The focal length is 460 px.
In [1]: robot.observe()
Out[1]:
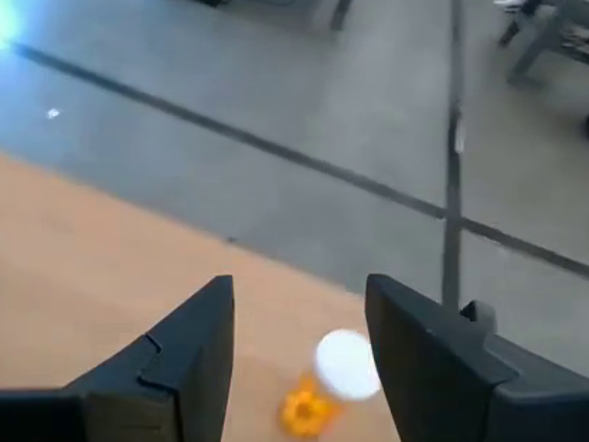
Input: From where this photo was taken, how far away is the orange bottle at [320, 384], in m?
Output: 0.17 m
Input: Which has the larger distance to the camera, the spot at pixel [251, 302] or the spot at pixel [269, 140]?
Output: the spot at pixel [269, 140]
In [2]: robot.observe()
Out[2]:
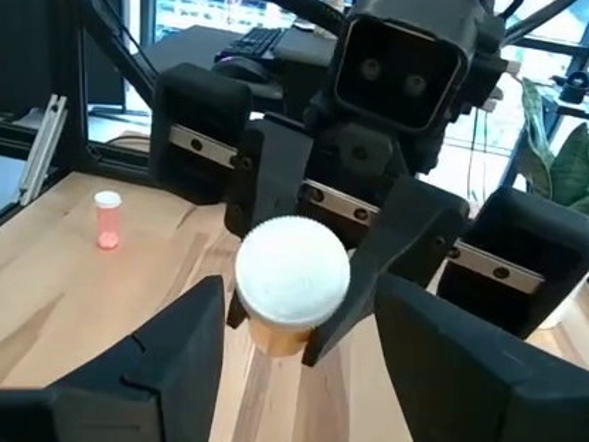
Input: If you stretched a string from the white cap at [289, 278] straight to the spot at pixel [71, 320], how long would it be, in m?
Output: 0.37 m
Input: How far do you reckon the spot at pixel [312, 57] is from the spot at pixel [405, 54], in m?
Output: 0.79 m
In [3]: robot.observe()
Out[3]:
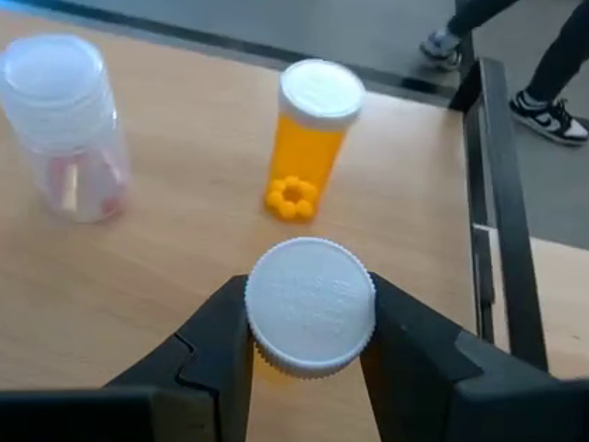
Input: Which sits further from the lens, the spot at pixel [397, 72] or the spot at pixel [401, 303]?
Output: the spot at pixel [397, 72]
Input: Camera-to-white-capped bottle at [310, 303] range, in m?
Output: 0.09 m
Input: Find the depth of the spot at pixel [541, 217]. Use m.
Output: 1.56 m
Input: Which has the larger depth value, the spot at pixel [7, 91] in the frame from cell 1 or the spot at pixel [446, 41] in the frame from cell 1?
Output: the spot at pixel [446, 41] in the frame from cell 1
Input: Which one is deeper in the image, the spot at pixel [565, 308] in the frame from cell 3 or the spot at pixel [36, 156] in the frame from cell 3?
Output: the spot at pixel [565, 308] in the frame from cell 3
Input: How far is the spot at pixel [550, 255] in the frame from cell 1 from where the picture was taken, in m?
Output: 1.99 m
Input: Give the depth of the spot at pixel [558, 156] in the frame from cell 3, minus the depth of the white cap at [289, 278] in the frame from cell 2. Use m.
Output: 1.63 m
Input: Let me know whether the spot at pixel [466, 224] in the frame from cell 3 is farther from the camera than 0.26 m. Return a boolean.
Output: false
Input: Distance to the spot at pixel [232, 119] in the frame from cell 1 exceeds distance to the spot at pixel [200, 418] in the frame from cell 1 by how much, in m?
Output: 1.89 m
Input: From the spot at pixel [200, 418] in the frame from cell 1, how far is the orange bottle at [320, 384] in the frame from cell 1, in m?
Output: 0.11 m
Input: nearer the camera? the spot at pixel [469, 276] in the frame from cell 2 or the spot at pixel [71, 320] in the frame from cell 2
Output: the spot at pixel [469, 276] in the frame from cell 2
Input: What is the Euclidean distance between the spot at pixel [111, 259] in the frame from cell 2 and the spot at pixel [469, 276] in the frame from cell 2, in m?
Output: 0.40 m
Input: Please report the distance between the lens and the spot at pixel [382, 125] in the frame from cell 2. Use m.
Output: 0.19 m
